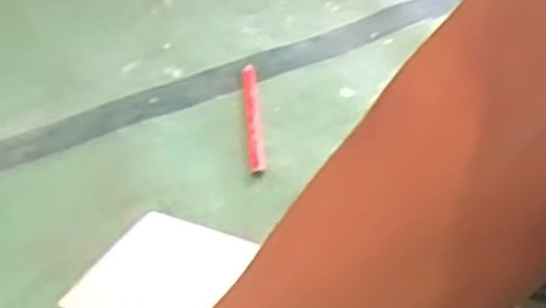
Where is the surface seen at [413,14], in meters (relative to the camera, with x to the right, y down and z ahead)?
(0.146, -0.144, 0.852)

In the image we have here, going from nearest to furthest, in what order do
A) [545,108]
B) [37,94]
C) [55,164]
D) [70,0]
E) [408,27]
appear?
[545,108] < [55,164] < [37,94] < [408,27] < [70,0]

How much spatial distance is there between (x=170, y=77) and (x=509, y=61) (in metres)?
0.502

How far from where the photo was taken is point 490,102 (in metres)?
0.282

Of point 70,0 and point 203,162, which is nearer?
point 203,162

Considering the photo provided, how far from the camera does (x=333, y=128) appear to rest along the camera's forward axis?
0.687 metres

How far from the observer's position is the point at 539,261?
30.6 centimetres

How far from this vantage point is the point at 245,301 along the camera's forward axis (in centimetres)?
32.8

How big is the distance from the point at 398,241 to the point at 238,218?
1.058ft

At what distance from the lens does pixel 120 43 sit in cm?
81.1

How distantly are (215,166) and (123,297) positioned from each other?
0.508ft

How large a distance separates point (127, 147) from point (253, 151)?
10.3cm

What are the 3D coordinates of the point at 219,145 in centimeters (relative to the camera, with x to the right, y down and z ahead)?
(-4.4, -0.7, 67.9)

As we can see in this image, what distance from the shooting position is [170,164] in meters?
0.651

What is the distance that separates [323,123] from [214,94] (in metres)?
0.111

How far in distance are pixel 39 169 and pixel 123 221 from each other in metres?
0.087

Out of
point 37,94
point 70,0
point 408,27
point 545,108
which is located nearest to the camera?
point 545,108

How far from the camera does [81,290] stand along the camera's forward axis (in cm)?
53.9

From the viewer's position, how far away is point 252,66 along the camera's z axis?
76.0 cm

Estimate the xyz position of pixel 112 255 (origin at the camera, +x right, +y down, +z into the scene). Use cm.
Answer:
(-10.9, 6.8, 55.6)

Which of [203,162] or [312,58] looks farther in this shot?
[312,58]

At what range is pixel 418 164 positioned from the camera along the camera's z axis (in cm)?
29.7

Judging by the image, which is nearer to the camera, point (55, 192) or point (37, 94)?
point (55, 192)
